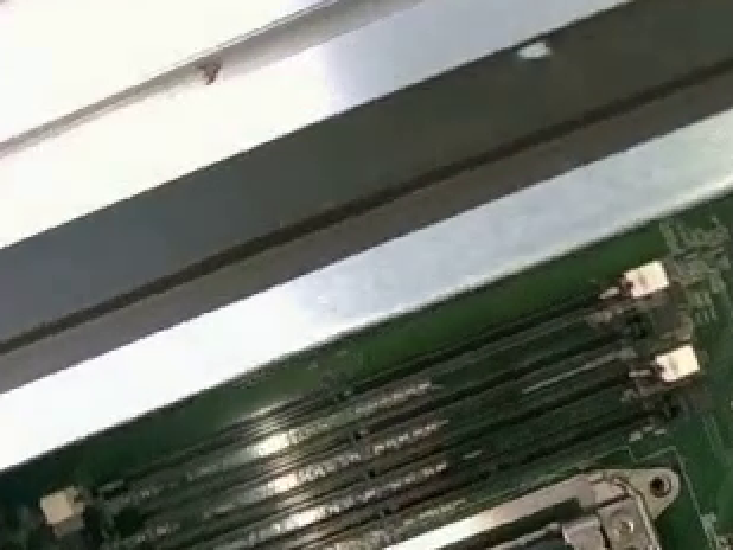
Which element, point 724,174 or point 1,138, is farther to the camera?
point 1,138

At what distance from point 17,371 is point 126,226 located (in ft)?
0.056

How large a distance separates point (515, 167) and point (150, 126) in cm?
20.5

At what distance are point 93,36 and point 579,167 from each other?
0.220m

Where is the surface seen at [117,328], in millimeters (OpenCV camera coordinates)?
(-22, 5, 90)

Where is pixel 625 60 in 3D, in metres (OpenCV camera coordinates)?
(0.023, -0.019, 0.084)

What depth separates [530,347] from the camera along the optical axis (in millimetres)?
231

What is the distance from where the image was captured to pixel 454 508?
0.761 feet

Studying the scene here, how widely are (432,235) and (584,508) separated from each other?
16.0 cm

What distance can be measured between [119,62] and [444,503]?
0.149 meters

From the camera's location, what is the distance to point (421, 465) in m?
0.233

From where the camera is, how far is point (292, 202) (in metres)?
0.087

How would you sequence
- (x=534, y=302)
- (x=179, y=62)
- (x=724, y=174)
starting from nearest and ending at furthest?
(x=724, y=174), (x=534, y=302), (x=179, y=62)

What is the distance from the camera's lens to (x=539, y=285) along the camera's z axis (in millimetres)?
232

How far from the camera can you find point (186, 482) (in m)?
0.243

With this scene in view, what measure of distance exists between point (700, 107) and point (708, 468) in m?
0.164

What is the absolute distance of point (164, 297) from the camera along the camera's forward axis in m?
0.090

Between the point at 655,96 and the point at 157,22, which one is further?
the point at 157,22

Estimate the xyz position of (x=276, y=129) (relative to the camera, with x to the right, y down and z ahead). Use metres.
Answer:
(-0.024, -0.039, 0.271)

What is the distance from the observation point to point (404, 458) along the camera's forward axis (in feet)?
0.769

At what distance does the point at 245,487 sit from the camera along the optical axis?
0.789 ft

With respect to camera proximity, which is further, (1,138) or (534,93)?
(1,138)

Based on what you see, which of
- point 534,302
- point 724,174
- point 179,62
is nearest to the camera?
point 724,174
